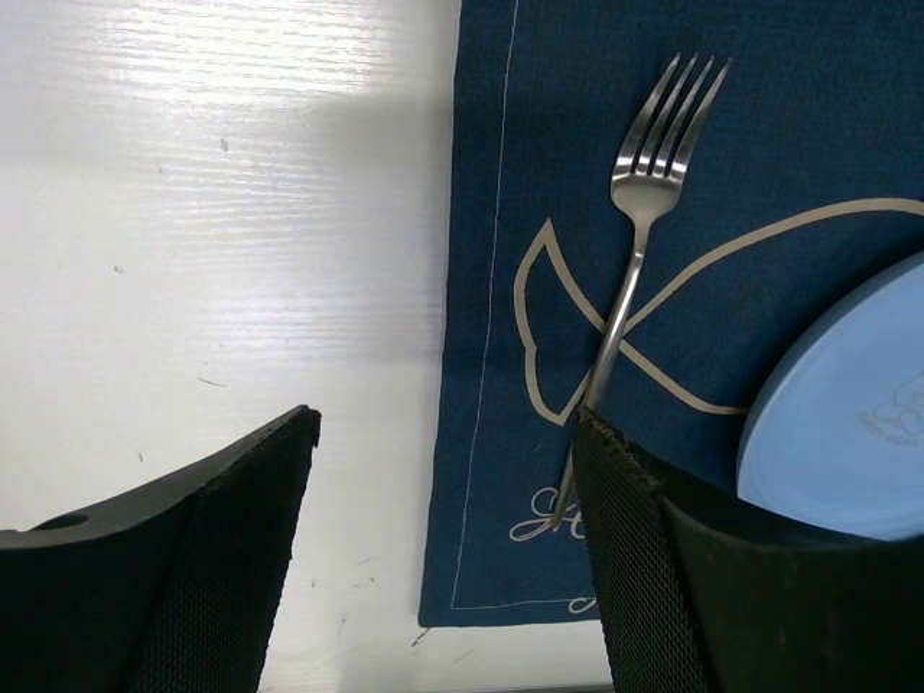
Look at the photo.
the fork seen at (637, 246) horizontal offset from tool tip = right by 7 centimetres
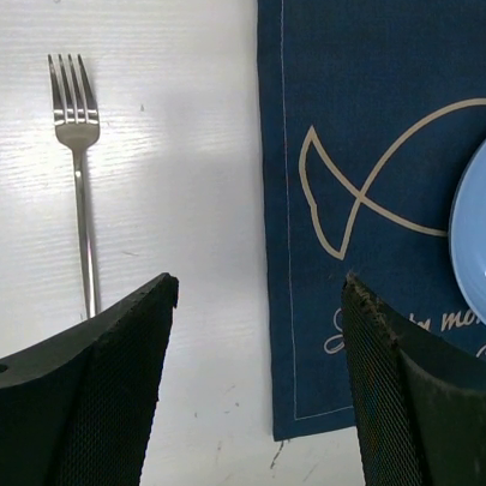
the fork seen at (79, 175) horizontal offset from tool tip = left by 12 centimetres
